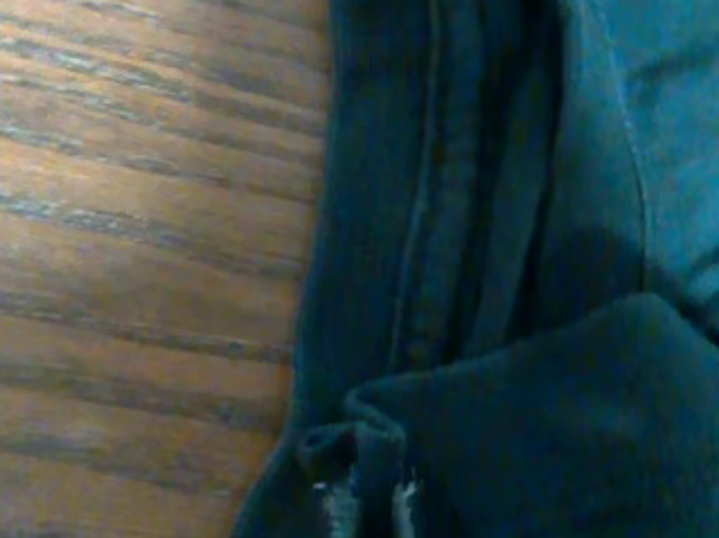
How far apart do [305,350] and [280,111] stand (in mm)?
35

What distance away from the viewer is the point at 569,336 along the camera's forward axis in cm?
10.4

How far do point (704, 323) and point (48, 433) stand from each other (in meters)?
0.095

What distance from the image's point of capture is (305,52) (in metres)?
0.108

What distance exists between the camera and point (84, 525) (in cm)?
9.7

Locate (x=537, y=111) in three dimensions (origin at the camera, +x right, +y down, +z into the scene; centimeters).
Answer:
(2.7, -2.4, 10.8)

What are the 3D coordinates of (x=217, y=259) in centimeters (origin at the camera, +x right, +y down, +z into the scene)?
(-2.0, -0.1, 10.3)

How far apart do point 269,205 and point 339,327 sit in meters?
0.020

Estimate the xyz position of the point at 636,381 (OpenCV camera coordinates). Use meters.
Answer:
(0.039, 0.016, 0.102)

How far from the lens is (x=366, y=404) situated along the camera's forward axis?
10.1 cm

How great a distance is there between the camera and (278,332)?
10.4cm

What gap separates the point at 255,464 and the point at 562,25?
77 mm

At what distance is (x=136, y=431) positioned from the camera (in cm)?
9.9

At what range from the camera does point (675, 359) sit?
10.2cm

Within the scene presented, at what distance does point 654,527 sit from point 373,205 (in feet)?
0.192

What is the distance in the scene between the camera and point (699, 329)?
110 mm

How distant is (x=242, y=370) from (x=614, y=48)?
7.6cm

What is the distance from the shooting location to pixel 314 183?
0.350 ft
